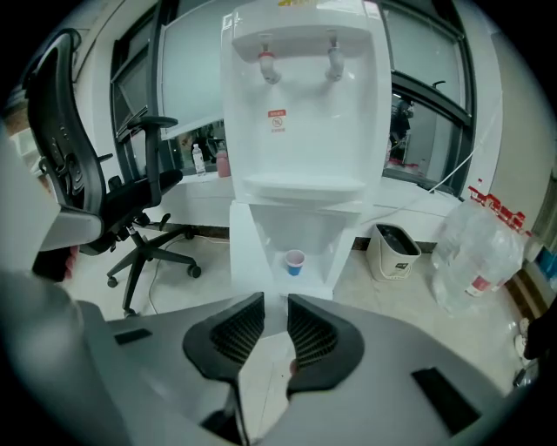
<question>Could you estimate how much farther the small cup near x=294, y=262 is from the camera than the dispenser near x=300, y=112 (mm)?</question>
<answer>Estimated 282 mm.</answer>
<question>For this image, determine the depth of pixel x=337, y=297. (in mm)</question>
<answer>About 463 mm.</answer>
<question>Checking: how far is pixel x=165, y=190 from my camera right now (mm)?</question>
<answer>Pixel x=165, y=190 sits about 490 mm away.</answer>
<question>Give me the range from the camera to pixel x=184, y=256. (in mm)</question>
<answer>Maybe 530 mm.</answer>
